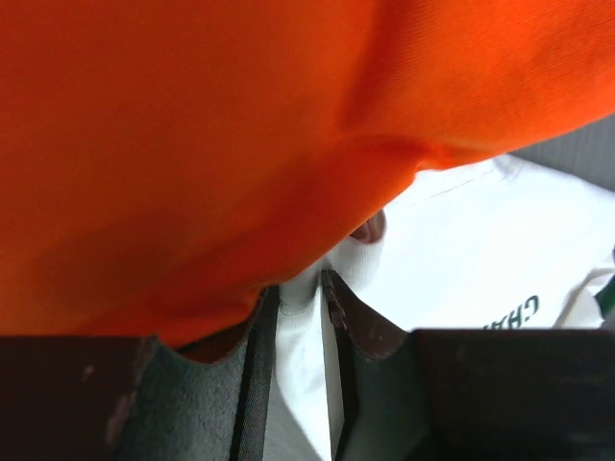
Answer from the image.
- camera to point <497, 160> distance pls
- 180 mm
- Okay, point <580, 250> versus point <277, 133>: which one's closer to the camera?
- point <277, 133>
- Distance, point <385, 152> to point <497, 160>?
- 112 mm
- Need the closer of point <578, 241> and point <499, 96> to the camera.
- point <499, 96>
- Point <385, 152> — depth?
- 94 mm
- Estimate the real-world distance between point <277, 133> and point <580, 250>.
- 316 mm
